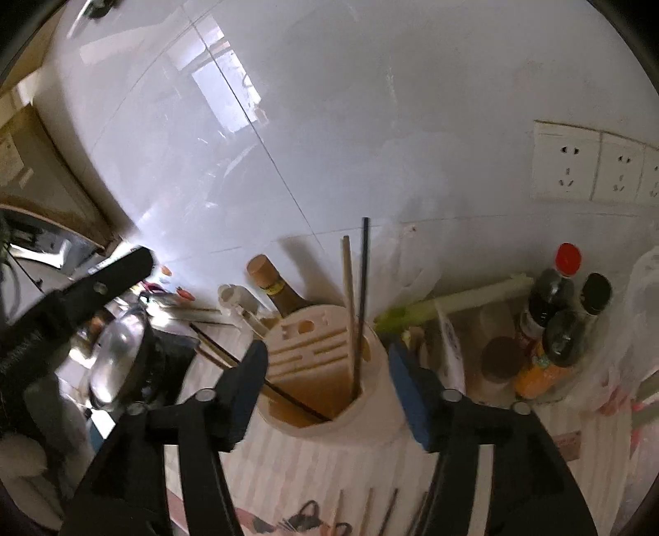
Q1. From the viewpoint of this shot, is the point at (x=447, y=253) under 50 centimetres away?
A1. Yes.

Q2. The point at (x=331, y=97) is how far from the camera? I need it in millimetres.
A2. 179 millimetres.

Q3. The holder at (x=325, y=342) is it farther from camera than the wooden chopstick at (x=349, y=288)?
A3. Yes.

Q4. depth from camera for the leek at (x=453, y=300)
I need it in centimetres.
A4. 30.5 centimetres.

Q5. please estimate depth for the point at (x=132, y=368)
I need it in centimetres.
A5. 43.8 centimetres.

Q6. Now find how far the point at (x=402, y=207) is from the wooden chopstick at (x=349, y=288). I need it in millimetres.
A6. 128 millimetres.

